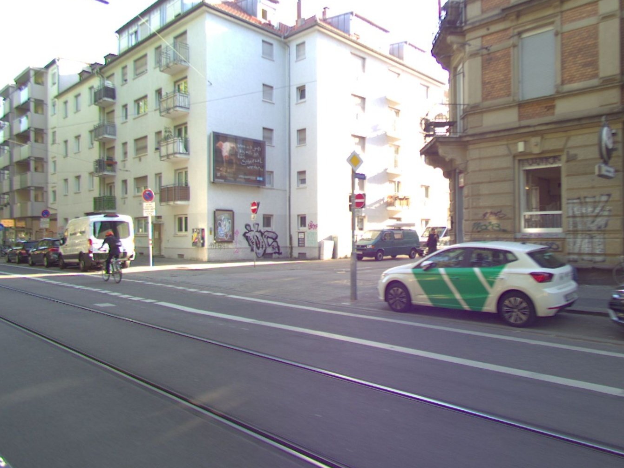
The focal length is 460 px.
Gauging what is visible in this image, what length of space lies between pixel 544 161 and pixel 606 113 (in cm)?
216

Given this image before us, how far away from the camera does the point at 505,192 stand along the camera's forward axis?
14.0 metres

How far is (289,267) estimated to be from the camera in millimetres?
23534

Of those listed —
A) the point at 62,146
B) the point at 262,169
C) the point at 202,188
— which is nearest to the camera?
the point at 202,188

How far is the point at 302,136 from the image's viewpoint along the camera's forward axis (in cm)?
3020

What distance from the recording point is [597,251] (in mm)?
12141

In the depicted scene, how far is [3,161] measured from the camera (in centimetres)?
5438

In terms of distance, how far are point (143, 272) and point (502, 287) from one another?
677 inches

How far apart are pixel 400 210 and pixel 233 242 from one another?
1265cm

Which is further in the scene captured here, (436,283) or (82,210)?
(82,210)

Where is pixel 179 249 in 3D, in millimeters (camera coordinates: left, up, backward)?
(8018, -947, -29408)

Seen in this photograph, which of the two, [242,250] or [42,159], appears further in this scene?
[42,159]

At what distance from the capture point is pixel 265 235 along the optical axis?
2999 cm

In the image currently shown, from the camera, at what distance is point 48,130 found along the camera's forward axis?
48.4 meters

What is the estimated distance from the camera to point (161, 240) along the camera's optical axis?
31963 mm

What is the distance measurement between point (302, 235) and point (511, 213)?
17.5 m

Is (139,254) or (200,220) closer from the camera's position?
(200,220)

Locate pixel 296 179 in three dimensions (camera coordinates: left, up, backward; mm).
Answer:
(923, 3500, -30531)

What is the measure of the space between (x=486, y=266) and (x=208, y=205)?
69.0 feet

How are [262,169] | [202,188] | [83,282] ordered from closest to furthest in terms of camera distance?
[83,282]
[202,188]
[262,169]

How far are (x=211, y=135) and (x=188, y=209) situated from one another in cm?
466

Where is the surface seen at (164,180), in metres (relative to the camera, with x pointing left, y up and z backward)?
(9.37, 3.32, -30.88)

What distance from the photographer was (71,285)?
16.0 m
